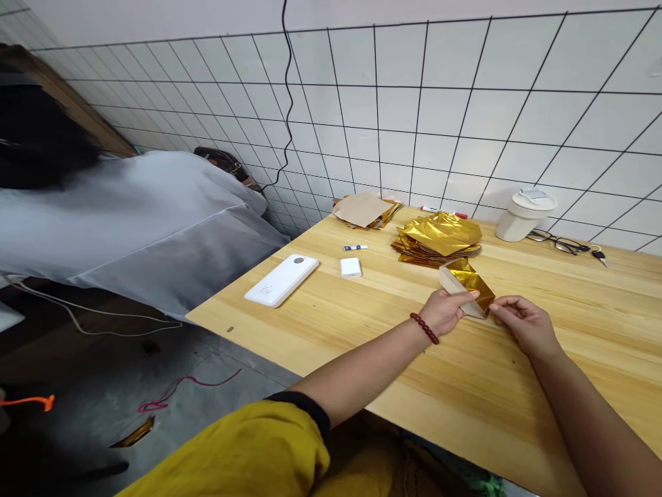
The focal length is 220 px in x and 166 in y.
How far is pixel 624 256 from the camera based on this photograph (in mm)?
369

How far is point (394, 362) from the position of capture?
0.941 feet

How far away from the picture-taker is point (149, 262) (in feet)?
1.713

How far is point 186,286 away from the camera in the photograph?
1.951 feet

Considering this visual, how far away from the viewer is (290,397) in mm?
271

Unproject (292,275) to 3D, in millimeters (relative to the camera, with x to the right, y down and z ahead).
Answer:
(-72, 73, 472)

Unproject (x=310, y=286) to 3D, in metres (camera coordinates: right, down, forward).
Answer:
(-0.038, 0.105, 0.478)

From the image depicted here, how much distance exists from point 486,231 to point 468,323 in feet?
1.122

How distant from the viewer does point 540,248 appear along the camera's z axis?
42.9cm

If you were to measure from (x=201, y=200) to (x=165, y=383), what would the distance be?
1.266m

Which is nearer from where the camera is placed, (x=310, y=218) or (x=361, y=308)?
(x=361, y=308)

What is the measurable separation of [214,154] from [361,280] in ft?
2.987

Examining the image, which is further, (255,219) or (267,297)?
(255,219)

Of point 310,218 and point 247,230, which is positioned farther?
point 310,218

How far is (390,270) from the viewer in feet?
1.537

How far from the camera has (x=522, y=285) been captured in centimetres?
36.9

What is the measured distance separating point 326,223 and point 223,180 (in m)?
0.254

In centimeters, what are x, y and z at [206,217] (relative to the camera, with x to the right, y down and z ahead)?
(-23.4, -8.0, 51.3)

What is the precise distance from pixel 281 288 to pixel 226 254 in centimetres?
21.6

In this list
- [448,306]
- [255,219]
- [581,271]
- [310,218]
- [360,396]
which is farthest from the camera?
[310,218]

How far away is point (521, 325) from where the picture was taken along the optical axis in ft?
0.819

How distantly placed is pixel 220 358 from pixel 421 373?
49.23 inches

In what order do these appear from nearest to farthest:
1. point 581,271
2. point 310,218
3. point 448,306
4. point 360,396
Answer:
point 360,396
point 448,306
point 581,271
point 310,218
